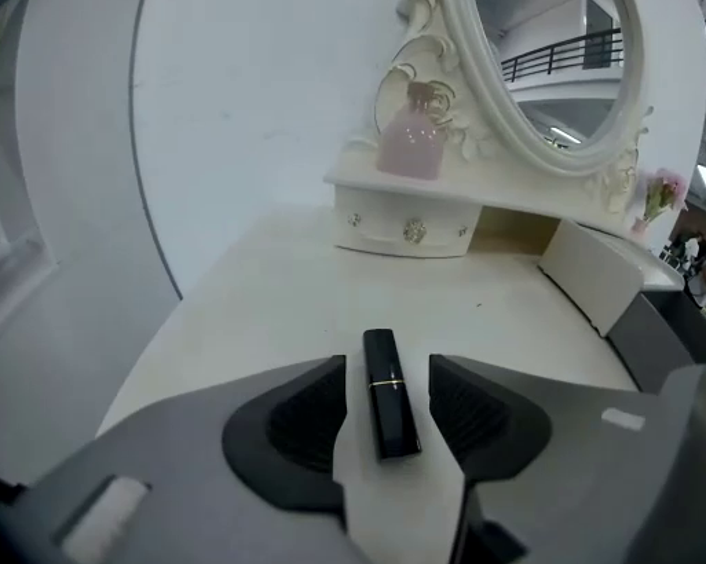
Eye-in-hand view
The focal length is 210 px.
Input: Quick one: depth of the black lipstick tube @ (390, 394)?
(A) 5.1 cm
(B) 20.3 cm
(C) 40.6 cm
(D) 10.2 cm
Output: D
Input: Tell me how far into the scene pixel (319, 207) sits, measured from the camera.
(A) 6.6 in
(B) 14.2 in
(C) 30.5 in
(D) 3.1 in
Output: B
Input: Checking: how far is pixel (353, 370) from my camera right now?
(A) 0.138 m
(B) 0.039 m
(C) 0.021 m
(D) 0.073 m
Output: A
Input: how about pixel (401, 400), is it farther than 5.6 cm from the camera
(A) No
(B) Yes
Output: B
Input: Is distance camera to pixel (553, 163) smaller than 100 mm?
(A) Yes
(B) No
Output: B
